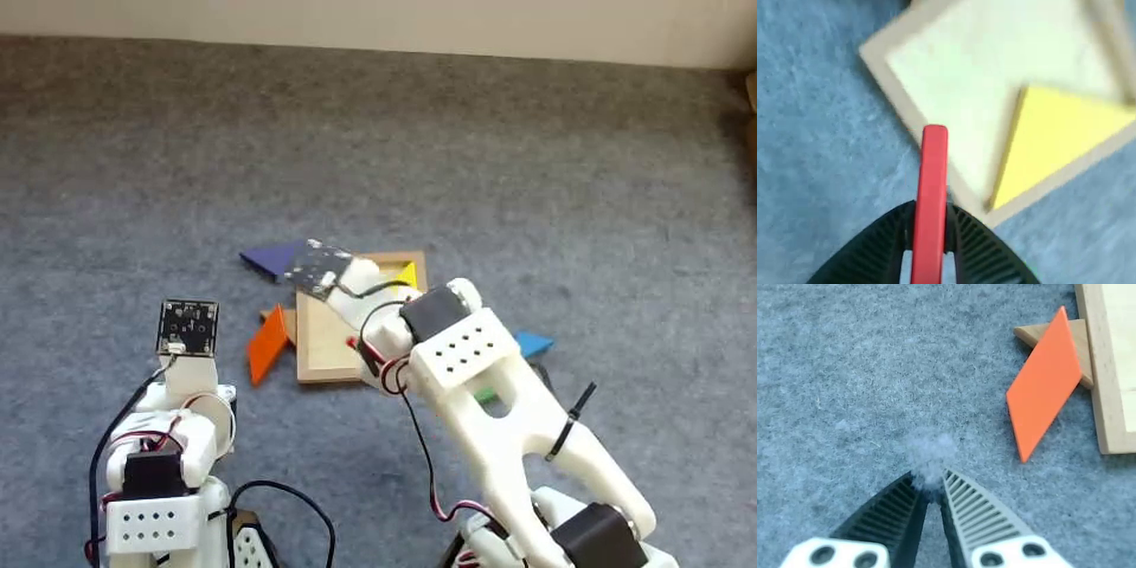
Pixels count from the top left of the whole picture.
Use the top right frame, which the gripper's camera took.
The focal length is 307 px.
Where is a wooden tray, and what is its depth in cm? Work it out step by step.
Position in the image: (901, 91)
Edges: (913, 137), (1122, 2)
Size in the image = sqrt((1122 - 913)^2 + (137 - 2)^2) = 249 px
Physical size: about 12.9 cm
Depth = focal length * physical size / size in the image = 307 * 12.9 / 249 = 15.9 cm
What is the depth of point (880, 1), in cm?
15.0
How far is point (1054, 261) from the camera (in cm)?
19.8
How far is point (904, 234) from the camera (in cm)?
10.8
